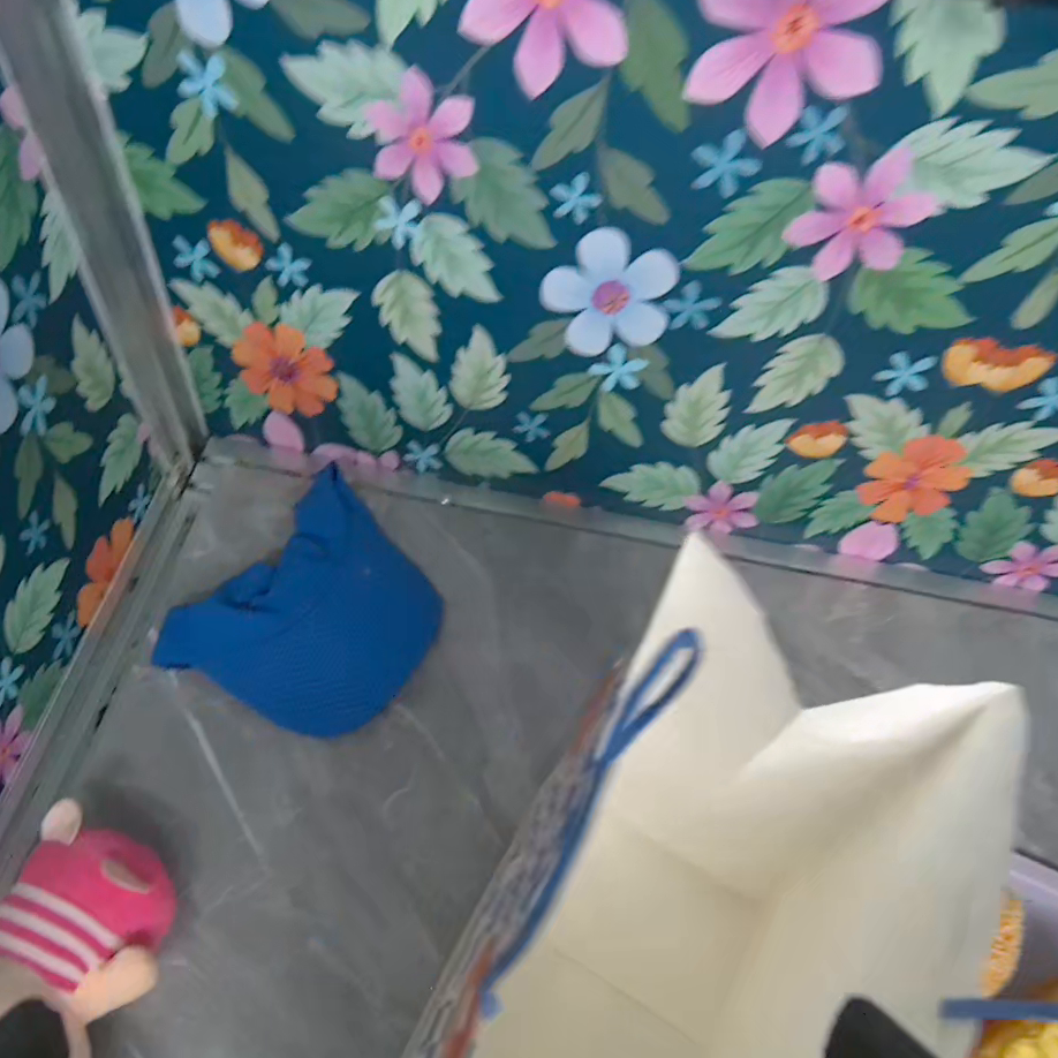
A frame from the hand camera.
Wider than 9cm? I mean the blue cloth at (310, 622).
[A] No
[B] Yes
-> B
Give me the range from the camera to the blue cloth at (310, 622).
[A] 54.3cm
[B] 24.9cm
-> A
